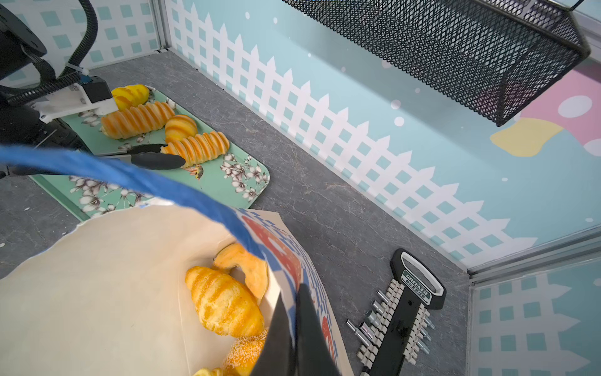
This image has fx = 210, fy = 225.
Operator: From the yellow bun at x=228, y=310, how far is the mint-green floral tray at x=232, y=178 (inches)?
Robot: They're about 11.2 in apart.
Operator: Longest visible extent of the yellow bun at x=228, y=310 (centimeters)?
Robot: 9.3 cm, roughly.
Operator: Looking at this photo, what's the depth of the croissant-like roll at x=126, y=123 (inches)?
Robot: Around 18.2 in.
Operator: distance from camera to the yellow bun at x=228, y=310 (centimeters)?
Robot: I'd say 27.1 cm.
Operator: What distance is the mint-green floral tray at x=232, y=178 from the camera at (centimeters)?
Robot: It's 49.9 cm away.
